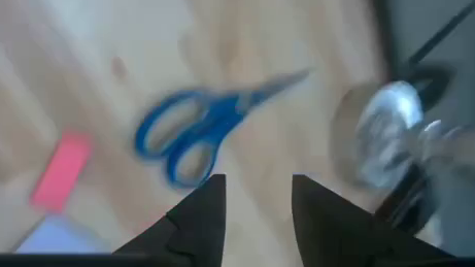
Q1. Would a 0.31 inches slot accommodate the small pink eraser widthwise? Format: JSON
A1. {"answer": false}

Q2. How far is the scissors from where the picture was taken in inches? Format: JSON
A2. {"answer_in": 11.0}

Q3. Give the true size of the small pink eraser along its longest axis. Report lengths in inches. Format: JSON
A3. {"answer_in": 2.1}

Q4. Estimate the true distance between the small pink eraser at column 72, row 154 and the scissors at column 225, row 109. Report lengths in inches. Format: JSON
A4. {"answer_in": 4.8}

